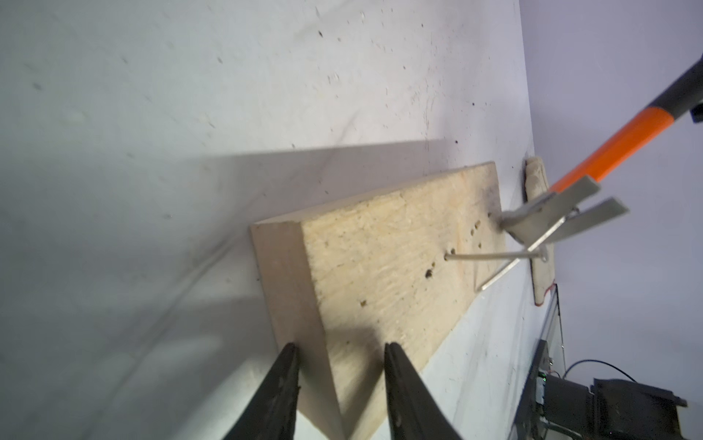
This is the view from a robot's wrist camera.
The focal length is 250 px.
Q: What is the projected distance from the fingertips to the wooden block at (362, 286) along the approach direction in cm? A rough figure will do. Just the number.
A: 1
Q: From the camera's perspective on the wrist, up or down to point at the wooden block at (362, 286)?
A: up
